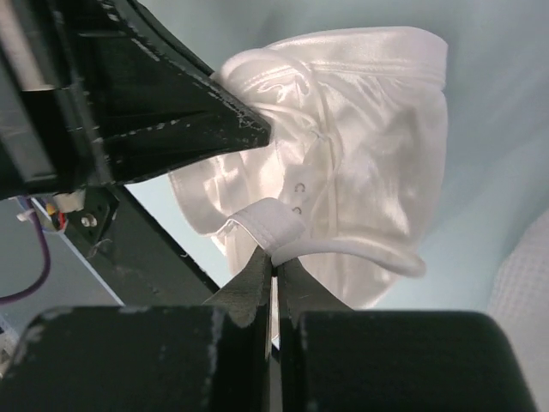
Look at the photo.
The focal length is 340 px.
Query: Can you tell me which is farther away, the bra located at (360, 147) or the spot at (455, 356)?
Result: bra located at (360, 147)
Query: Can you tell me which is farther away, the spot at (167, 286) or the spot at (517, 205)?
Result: spot at (167, 286)
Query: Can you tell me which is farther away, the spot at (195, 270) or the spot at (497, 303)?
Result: spot at (195, 270)
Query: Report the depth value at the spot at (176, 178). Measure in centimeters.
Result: 17.8
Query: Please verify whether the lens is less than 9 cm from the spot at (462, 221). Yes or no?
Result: No.
